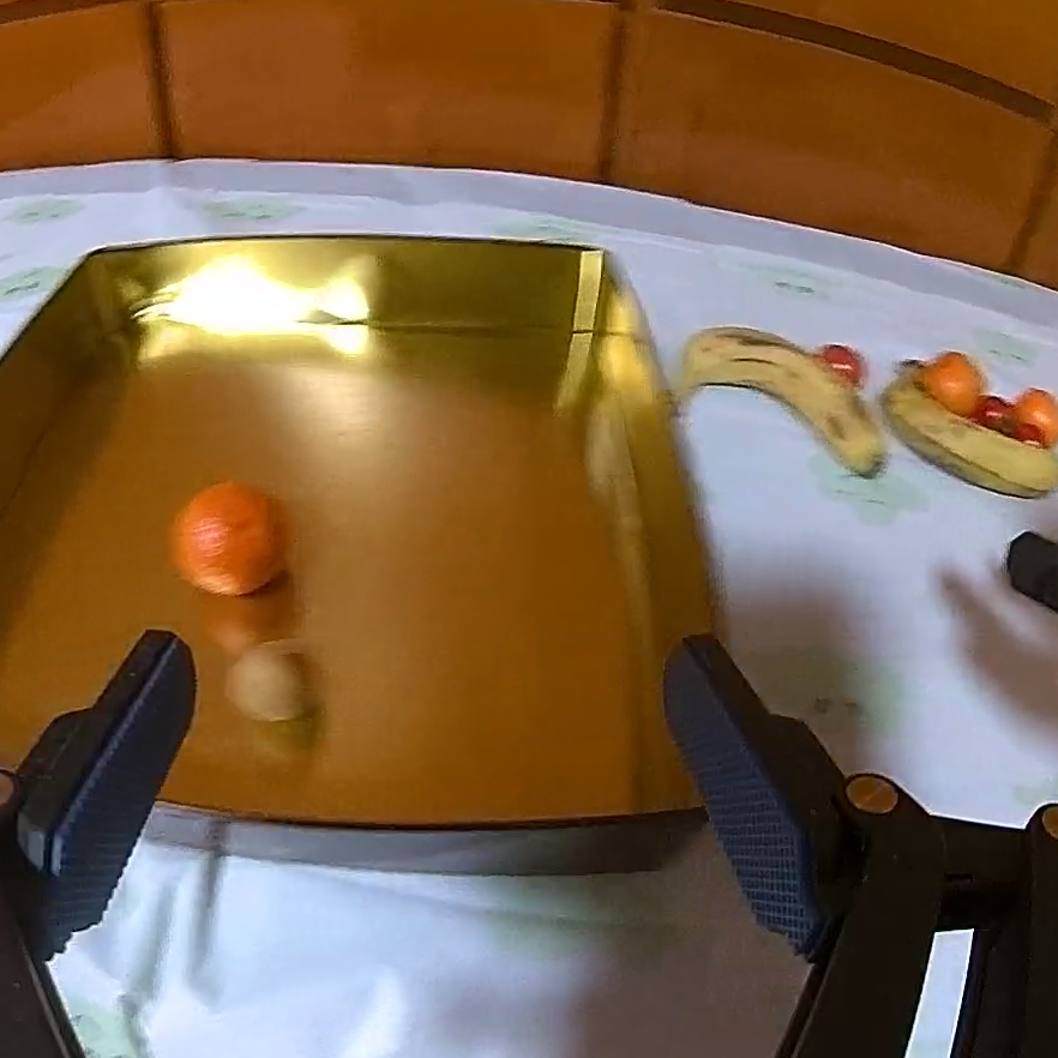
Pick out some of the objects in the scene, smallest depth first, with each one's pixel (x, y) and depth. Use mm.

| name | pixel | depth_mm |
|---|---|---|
| beige round object | [265, 683] | 210 |
| orange fruit | [228, 539] | 239 |
| yellow banana | [835, 410] | 326 |
| orange fruit | [953, 379] | 335 |

